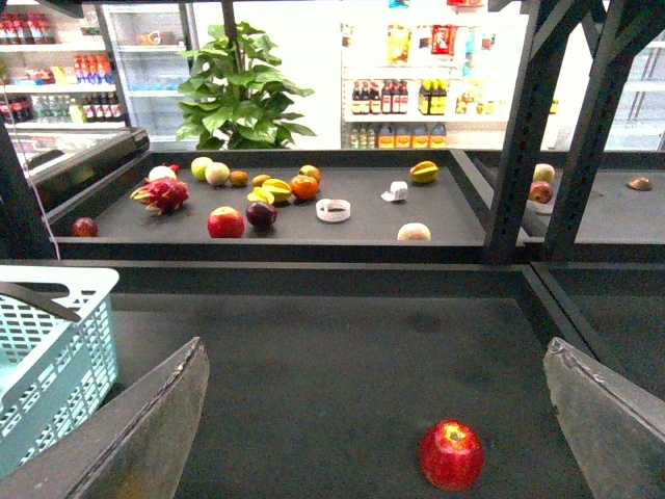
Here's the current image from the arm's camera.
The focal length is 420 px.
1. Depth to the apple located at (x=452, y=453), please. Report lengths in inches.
19.1 inches
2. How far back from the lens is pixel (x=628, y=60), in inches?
26.3 inches
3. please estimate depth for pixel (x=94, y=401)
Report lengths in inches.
22.9 inches
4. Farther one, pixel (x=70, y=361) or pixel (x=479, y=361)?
Pixel (x=479, y=361)
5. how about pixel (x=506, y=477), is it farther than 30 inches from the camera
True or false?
False
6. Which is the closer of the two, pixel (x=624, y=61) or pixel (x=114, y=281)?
Pixel (x=114, y=281)
